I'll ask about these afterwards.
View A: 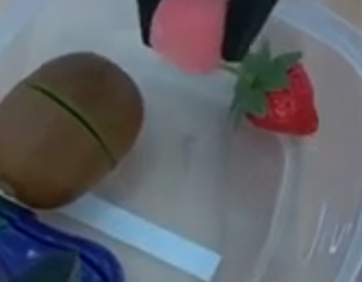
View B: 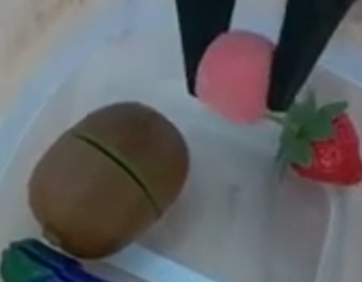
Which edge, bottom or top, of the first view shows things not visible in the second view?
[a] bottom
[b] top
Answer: a
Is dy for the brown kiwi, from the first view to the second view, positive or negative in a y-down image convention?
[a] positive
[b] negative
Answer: a
